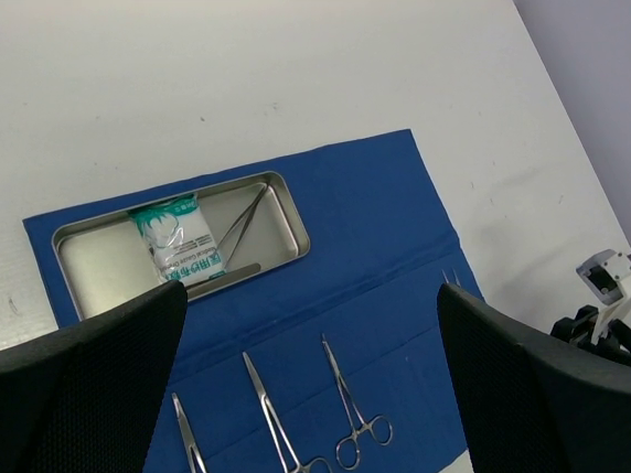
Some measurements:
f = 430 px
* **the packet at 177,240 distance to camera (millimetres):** 363
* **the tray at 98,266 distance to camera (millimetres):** 355
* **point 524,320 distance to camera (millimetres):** 541
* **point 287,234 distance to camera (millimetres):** 435
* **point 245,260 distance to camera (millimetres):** 409
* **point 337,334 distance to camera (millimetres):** 426
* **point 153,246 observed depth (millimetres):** 361
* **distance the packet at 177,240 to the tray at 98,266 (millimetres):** 65
